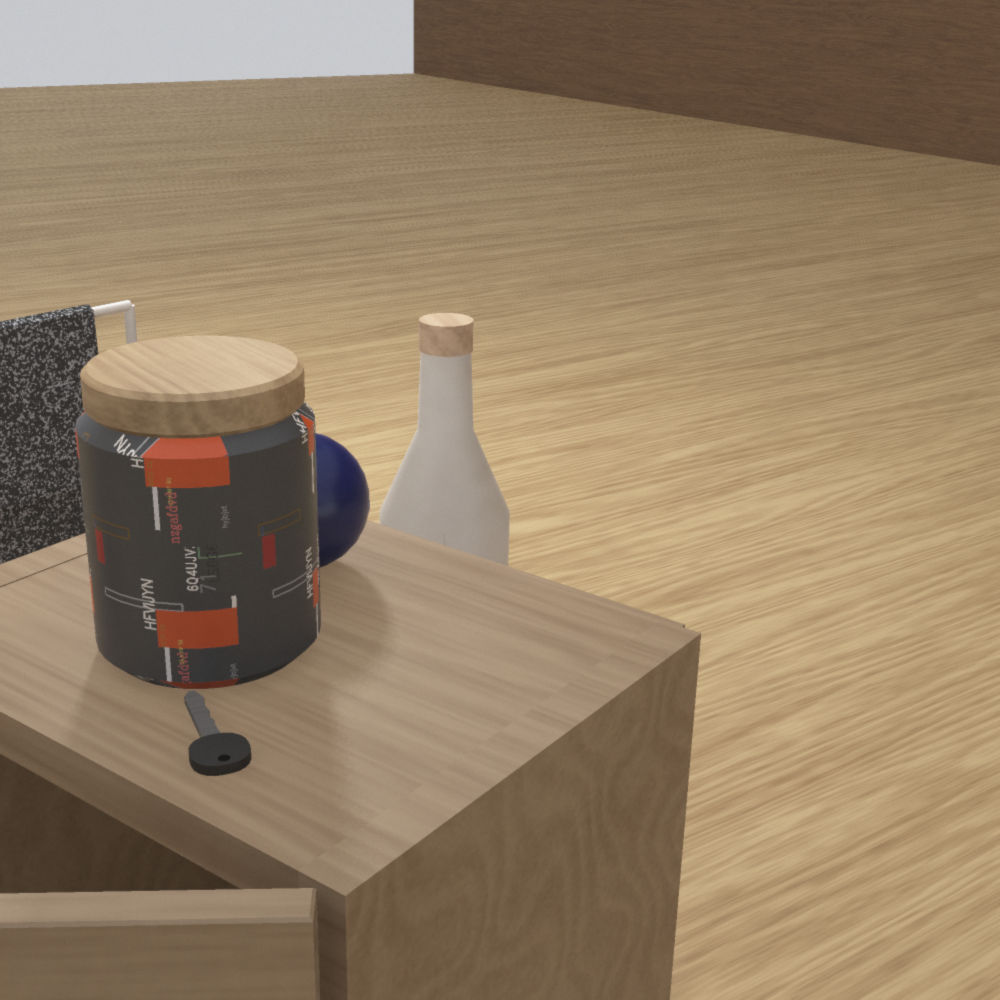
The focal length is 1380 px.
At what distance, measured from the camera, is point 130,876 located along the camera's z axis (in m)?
0.643

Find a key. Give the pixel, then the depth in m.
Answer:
(214, 743), 0.435 m

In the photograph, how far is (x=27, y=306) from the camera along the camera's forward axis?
6.475 ft

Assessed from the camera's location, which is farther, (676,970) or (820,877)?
(820,877)

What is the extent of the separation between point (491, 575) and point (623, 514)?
29.16 inches

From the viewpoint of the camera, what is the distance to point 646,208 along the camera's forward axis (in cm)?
283.6

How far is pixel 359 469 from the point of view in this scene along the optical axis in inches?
21.84

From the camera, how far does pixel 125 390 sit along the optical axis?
0.436m

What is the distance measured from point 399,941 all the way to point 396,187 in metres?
2.742

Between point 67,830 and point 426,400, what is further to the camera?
point 426,400

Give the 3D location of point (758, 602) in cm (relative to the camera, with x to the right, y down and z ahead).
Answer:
(21.1, 8.4, 112.6)

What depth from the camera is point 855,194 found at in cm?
306.0

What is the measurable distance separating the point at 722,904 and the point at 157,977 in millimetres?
465

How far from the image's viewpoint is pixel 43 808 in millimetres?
590

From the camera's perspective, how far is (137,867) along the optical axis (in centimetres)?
64.5

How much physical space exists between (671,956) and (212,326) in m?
1.463

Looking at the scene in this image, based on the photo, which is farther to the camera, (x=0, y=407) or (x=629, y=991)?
(x=0, y=407)

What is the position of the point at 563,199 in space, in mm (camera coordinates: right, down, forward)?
(134, -636, 2915)
